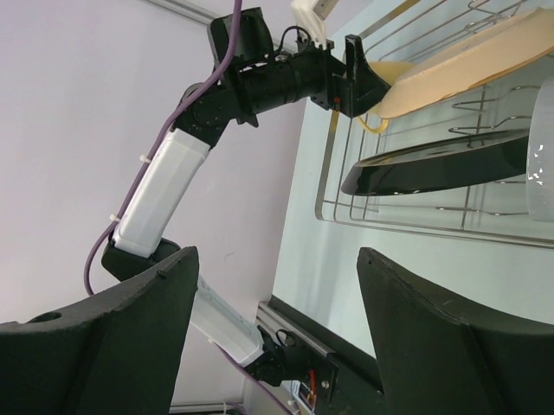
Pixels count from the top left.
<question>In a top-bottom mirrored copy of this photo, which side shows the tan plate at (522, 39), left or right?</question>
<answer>Right.</answer>
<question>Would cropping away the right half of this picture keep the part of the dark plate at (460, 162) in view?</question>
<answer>No.</answer>
